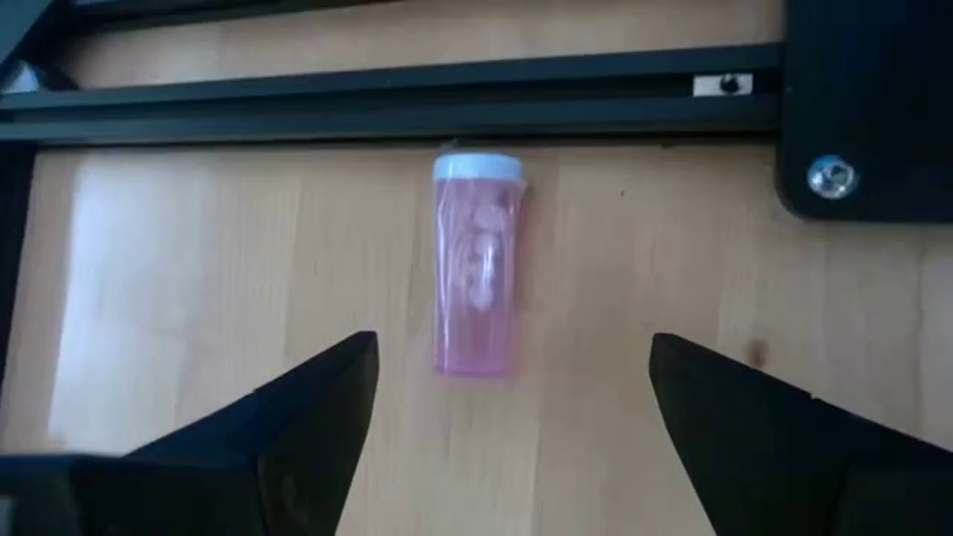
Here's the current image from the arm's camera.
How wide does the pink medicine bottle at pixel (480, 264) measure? approx. 24 mm
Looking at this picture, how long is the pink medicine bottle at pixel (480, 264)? approx. 68 mm
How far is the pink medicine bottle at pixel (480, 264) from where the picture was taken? approx. 148 mm
